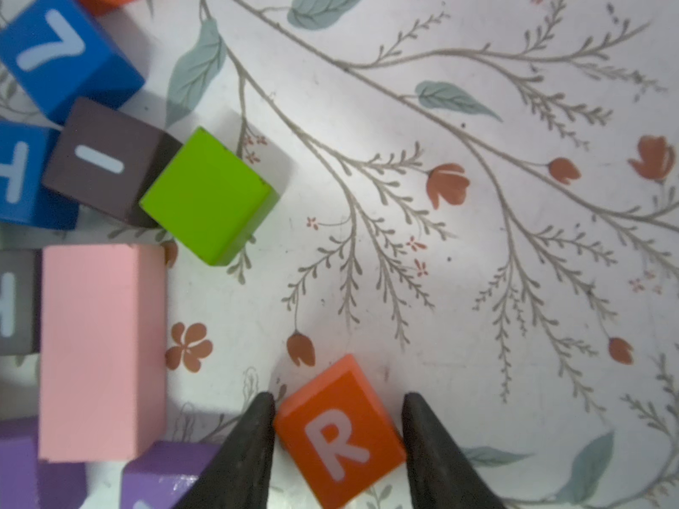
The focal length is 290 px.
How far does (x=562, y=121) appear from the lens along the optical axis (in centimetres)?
10.4

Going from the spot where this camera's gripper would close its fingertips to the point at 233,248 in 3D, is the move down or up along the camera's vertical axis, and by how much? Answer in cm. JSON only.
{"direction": "up", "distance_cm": 5.1}

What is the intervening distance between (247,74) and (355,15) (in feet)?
0.148

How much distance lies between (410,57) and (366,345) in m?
0.099

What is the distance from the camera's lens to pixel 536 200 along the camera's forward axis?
0.103 metres

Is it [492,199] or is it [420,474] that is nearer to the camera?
[420,474]

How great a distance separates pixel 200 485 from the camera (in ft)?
0.198

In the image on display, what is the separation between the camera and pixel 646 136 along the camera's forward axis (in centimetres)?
10.3

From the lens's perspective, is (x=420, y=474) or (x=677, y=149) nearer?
(x=420, y=474)

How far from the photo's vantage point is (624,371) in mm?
101

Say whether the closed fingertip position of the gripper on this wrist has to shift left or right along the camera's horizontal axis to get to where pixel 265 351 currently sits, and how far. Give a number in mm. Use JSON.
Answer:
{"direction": "left", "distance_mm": 26}

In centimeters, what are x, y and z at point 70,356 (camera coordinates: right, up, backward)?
(-8.0, -2.8, -8.5)

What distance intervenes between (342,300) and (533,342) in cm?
6.9

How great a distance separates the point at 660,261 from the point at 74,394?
198 mm

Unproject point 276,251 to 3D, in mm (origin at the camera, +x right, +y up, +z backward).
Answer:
(-23, 1, -102)

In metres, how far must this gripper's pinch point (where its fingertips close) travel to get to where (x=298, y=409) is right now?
0.016

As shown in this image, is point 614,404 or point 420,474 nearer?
point 420,474

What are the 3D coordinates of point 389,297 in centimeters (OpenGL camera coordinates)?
(1.8, -1.4, -10.2)

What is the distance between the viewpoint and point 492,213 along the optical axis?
0.337 feet

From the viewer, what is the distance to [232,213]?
8.8 centimetres

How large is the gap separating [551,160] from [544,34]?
0.145 ft

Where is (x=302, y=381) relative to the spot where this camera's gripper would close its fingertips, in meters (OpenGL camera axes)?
(-0.013, 0.008, -0.004)

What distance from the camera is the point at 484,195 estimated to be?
0.337 feet

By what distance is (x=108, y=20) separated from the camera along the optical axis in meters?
0.105

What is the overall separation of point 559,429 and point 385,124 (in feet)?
0.385
